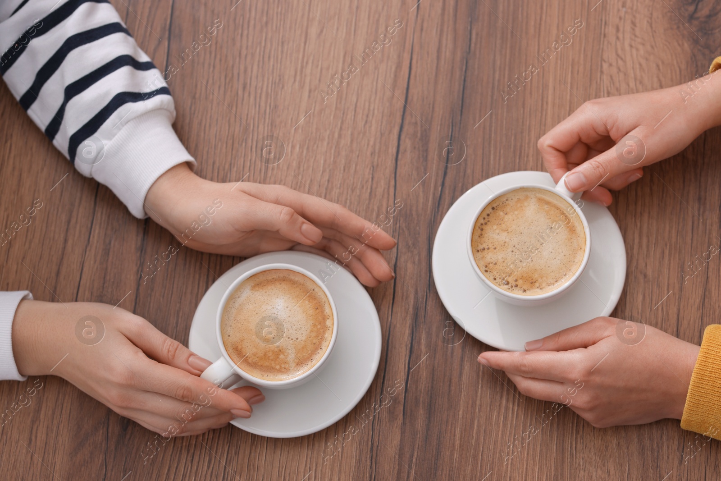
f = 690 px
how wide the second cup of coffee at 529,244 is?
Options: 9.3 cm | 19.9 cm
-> 9.3 cm
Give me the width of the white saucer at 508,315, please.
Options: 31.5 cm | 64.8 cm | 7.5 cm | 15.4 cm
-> 15.4 cm
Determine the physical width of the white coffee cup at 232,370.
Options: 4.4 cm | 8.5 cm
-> 8.5 cm
